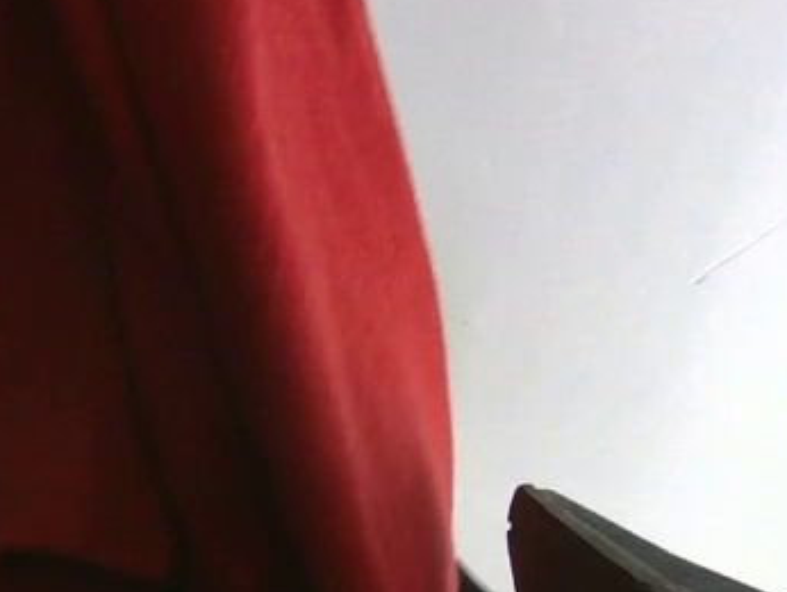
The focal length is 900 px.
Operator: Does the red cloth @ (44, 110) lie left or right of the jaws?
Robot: left
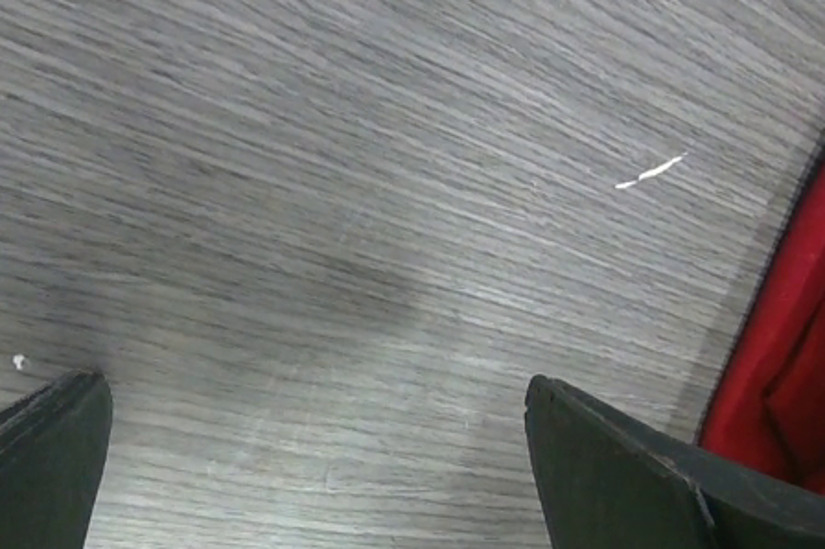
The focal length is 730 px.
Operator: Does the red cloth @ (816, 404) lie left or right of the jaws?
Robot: right
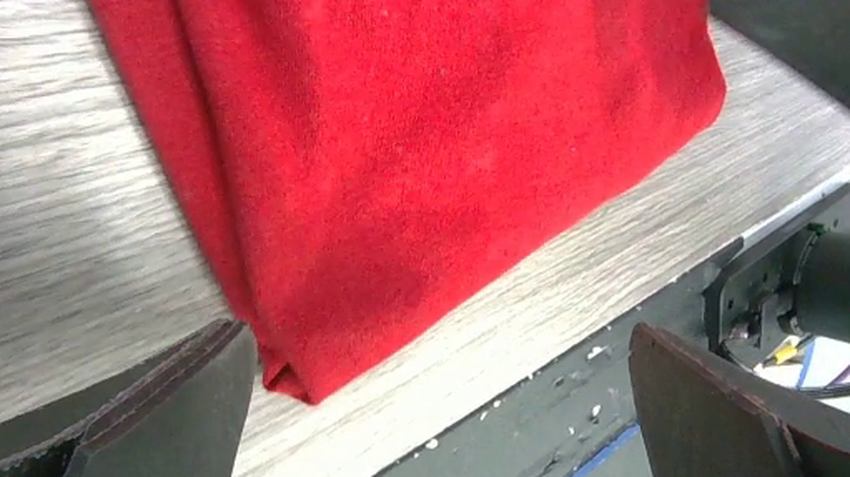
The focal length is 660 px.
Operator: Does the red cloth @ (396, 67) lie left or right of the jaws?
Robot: left
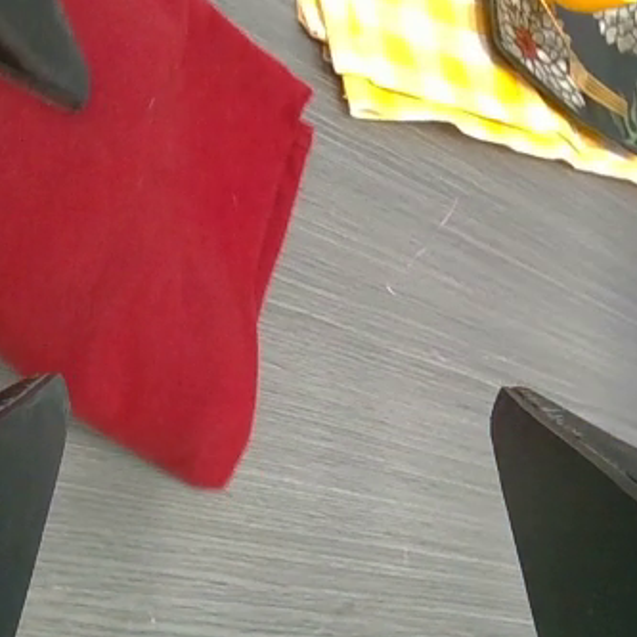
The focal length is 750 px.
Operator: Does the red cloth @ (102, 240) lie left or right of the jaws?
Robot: left
